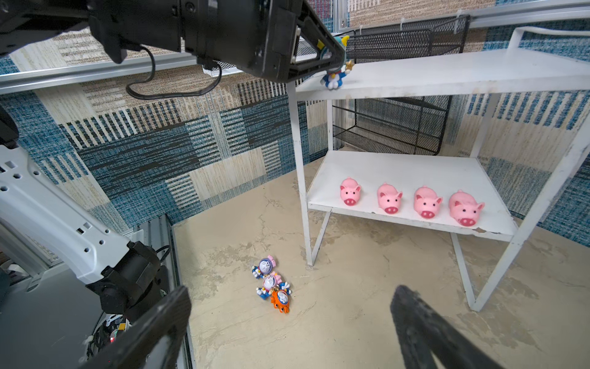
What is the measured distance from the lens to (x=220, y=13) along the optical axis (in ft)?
0.499

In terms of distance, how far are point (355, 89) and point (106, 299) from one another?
446 millimetres

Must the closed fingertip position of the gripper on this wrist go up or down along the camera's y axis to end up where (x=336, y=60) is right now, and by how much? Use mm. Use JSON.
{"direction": "up", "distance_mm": 173}

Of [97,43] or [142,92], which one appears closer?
[97,43]

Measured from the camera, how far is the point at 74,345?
1.244ft

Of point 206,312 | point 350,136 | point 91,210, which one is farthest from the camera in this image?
point 350,136

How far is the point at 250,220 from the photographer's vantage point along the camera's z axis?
59.4 centimetres

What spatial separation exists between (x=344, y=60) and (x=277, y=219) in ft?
1.415

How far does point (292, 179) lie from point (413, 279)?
448mm

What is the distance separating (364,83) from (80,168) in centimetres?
68.1

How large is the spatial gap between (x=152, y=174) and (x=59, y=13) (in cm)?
55.2

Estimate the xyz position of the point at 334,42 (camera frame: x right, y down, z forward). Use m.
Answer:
(0.043, -0.134, 0.213)

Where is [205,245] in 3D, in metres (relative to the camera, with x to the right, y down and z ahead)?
(-0.224, 0.155, 0.541)

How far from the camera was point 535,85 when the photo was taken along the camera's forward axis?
0.184 metres

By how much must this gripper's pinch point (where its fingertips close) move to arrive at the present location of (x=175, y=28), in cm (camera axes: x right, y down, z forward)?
(-8.2, -15.2, 5.3)

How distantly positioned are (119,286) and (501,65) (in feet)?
1.843

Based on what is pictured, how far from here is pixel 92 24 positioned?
5.84 inches

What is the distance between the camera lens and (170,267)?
498 mm

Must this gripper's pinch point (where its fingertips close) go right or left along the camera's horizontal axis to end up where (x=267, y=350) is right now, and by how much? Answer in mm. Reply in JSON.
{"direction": "left", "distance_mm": 39}

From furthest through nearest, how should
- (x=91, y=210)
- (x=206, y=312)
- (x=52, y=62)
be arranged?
1. (x=91, y=210)
2. (x=52, y=62)
3. (x=206, y=312)

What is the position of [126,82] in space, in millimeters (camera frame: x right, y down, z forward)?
(-404, -225, 506)

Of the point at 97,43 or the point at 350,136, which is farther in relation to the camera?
the point at 350,136

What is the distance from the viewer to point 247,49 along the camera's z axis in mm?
171

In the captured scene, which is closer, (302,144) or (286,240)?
(286,240)

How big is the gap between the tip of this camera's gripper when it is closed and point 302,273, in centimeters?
37.0

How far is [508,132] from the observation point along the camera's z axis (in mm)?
471

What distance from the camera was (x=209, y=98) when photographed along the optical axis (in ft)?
2.018
